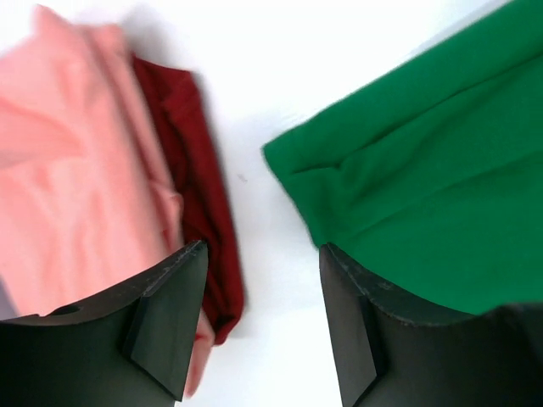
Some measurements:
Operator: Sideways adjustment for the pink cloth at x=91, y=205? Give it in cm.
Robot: left by 11.3
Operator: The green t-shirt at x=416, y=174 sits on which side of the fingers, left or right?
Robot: right
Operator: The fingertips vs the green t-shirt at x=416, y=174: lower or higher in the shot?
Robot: lower
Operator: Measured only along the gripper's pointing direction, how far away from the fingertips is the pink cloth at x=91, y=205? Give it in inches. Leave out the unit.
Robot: 2.2
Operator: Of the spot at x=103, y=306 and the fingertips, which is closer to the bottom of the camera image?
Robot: the spot at x=103, y=306
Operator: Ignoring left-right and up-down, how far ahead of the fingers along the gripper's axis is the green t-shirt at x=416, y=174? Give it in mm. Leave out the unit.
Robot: 38
